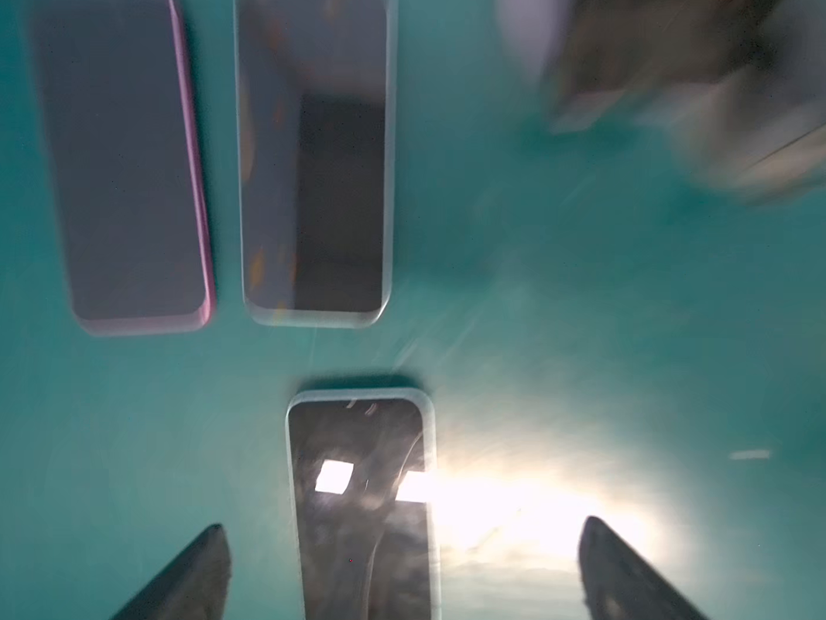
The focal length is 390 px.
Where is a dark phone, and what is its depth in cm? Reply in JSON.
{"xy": [106, 31], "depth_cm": 18.8}
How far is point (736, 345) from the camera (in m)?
0.192
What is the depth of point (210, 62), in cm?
19.0
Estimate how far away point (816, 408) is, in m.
0.193
